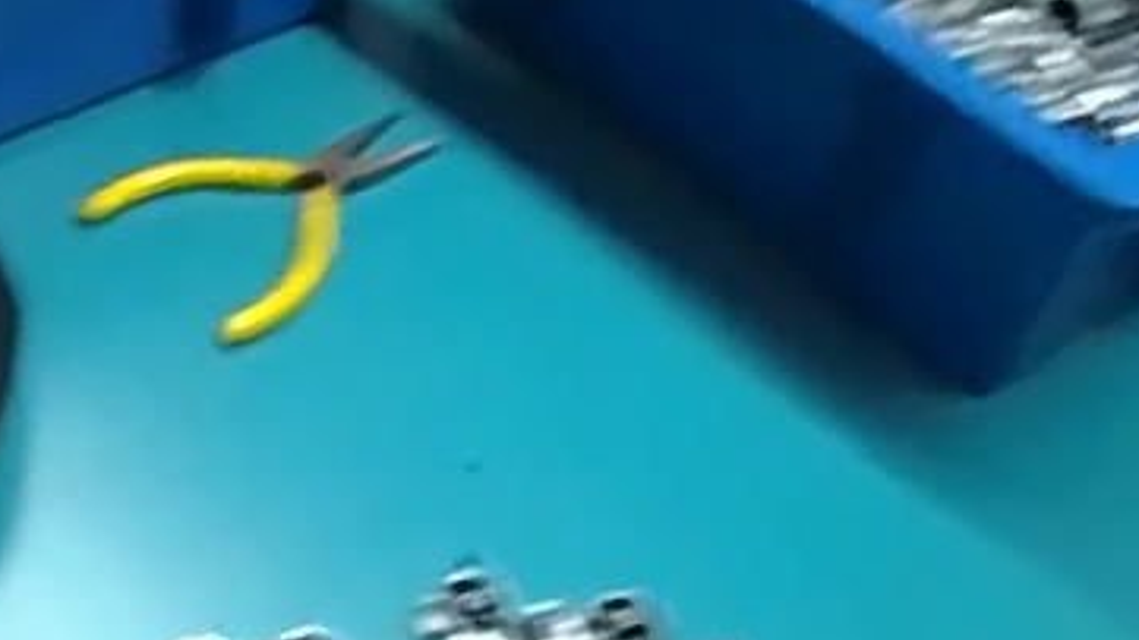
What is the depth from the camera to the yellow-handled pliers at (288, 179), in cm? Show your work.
Edge pixels: (398, 123), (216, 336)
Real span across the view ≈ 9.5 cm
Apparent span = √((398 - 216)² + (336 - 123)²) = 280 px
Focal length ≈ 1870 px
Depth = focal length × real span / apparent span = 1870 × 9.5 / 280 = 63.4 cm
